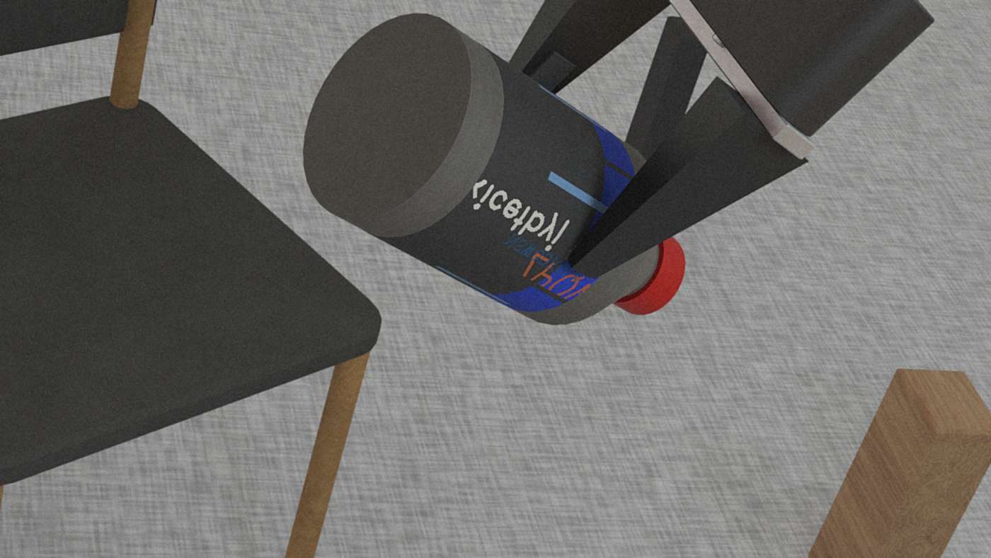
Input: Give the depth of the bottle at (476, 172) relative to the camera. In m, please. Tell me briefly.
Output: The distance between the lens and the bottle at (476, 172) is 0.54 m.
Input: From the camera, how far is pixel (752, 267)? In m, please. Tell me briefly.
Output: The range from the camera to pixel (752, 267) is 2.83 m.
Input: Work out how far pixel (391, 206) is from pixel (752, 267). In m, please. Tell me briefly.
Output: The distance separating pixel (391, 206) and pixel (752, 267) is roughly 2.33 m.
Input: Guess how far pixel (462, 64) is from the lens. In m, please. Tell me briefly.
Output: The distance between the lens and pixel (462, 64) is 0.54 m.
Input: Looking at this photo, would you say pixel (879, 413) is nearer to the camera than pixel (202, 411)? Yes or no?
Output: no
